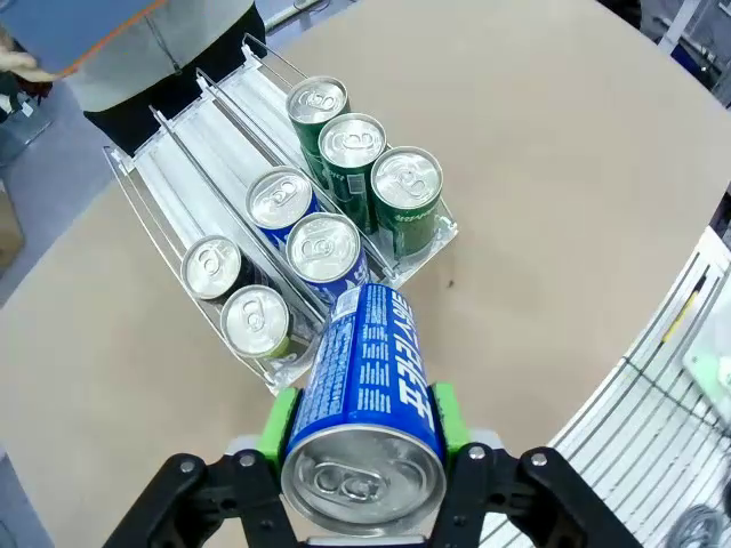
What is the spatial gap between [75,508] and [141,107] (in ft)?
1.93

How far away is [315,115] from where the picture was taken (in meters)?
0.31

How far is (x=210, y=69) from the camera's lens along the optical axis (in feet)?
1.83

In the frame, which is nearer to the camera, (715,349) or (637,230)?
(637,230)

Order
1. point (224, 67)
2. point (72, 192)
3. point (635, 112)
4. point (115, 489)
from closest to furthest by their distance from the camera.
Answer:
point (115, 489) < point (635, 112) < point (224, 67) < point (72, 192)

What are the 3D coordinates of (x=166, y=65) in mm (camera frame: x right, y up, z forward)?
(-296, 311, 499)

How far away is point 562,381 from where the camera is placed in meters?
0.37

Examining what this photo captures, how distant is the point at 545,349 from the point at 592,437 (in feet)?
0.69

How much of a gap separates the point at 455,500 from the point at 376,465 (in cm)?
3.1

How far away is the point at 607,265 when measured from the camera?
40.0cm

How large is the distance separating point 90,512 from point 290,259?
0.43 metres

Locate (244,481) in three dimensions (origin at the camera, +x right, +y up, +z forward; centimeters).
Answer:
(-3.2, -5.3, 9.5)

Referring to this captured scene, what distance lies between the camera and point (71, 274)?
45.2cm

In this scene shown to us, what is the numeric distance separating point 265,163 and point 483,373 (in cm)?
33.3

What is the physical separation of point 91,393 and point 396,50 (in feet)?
1.94

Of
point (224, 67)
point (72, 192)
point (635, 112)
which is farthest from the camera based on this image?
point (72, 192)

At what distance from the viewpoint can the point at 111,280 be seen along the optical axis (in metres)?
0.44

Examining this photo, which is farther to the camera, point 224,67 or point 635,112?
point 224,67

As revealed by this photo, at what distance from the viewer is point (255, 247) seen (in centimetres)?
43.1

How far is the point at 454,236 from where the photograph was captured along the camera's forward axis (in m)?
0.42

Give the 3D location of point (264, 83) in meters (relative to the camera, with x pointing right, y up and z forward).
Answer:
(-0.137, 0.257, 0.494)

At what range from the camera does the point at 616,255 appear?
0.40m

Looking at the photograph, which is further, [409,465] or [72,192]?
[72,192]
